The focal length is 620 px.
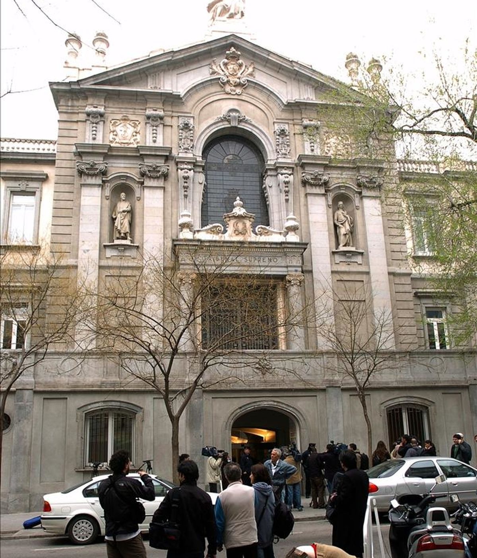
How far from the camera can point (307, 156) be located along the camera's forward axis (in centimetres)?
2783

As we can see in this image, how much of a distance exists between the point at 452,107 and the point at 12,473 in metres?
18.2

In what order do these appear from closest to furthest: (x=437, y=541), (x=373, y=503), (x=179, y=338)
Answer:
(x=437, y=541) → (x=373, y=503) → (x=179, y=338)

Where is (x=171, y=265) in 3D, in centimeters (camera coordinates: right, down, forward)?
(-270, -53, 2491)

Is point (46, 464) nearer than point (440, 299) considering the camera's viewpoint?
Yes

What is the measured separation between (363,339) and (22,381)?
44.3ft

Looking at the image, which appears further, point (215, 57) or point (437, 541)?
point (215, 57)

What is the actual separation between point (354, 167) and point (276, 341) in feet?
29.5

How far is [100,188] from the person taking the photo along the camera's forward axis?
26547 millimetres

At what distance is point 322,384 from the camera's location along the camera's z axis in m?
24.0

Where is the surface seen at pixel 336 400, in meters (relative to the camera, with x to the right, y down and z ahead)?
(3.79, 4.69, 23.91)

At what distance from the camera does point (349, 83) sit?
91.9ft

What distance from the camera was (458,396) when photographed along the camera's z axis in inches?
982

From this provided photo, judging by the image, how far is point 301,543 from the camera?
492 inches

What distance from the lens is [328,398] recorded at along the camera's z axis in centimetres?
2389

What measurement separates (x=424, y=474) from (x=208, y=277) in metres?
9.26

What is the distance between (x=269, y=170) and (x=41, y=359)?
13076 mm

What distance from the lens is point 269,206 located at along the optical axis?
2805 centimetres

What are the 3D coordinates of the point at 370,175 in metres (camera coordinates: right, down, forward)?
(6.04, -4.76, 28.44)

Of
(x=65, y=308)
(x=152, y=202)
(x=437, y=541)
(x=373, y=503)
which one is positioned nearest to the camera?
(x=437, y=541)

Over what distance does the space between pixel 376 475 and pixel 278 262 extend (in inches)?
468

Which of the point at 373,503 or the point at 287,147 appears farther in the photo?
the point at 287,147

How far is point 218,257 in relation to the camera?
2445cm
